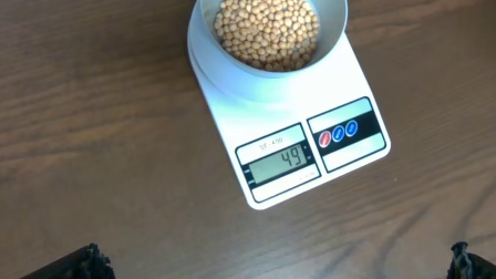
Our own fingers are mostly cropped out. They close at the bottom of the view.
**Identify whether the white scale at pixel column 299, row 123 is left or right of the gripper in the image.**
Right.

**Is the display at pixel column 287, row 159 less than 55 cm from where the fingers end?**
Yes.

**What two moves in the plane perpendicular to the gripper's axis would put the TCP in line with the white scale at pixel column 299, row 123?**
Right by 2 cm; down by 6 cm.

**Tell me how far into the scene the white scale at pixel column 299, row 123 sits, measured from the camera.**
34 cm.

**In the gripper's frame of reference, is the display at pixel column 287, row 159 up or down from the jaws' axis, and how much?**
Down by 9 cm.

